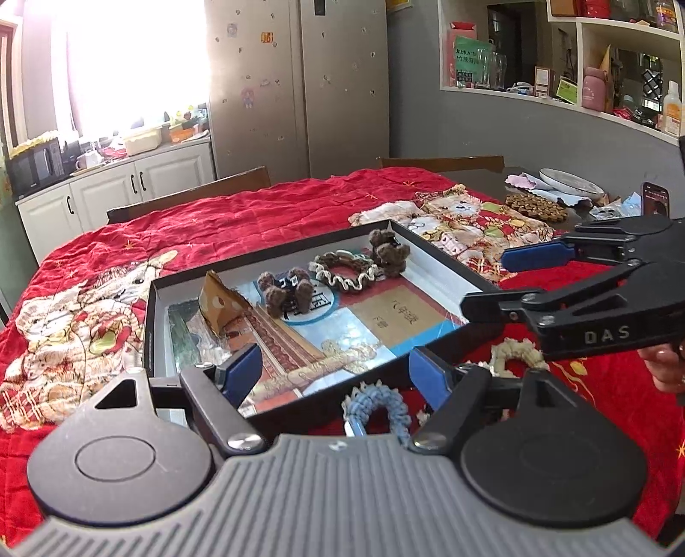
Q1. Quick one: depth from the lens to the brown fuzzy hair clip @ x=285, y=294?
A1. Roughly 30.5 centimeters.

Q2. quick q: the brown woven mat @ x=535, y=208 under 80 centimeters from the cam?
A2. Yes.

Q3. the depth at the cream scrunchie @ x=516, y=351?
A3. Roughly 24.7 centimeters.

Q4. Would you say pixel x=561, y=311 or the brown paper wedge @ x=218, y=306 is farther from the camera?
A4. The brown paper wedge @ x=218, y=306.

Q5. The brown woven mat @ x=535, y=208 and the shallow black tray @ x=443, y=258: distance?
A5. Roughly 41.7 centimeters.

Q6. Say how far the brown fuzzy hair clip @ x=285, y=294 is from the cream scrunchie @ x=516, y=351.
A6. Roughly 22.4 centimeters.

